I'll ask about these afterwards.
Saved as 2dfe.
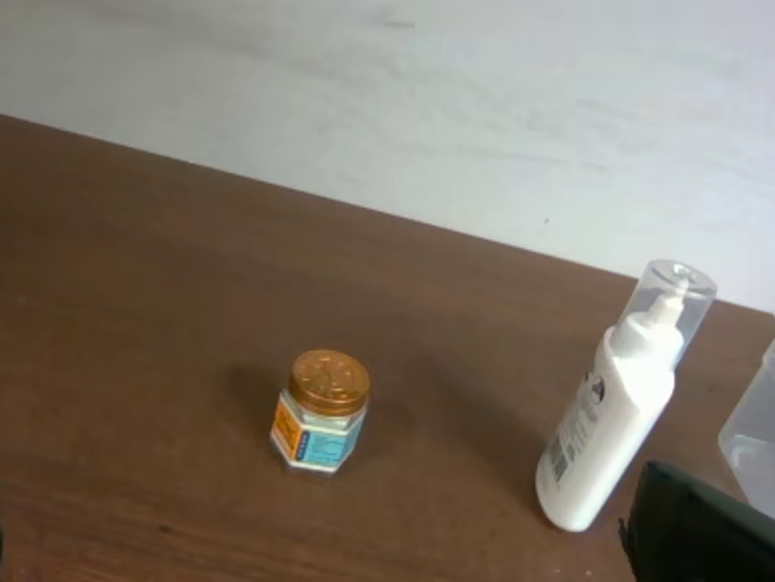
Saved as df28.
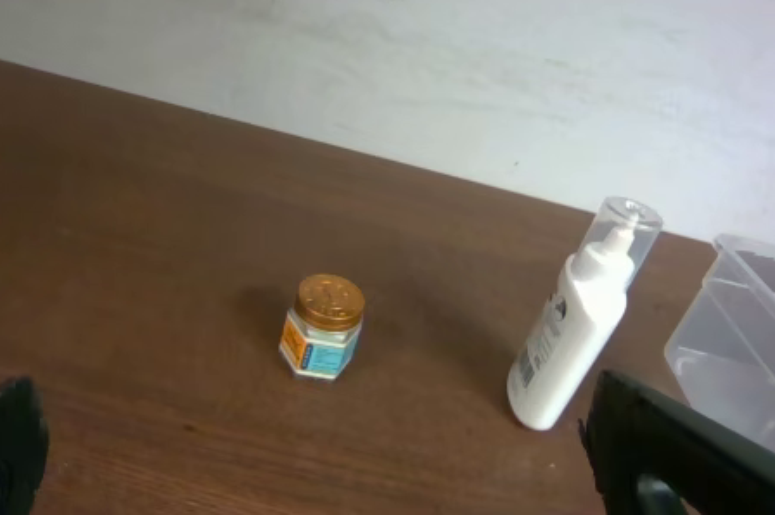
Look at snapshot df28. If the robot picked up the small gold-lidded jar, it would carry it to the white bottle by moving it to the right in the frame.
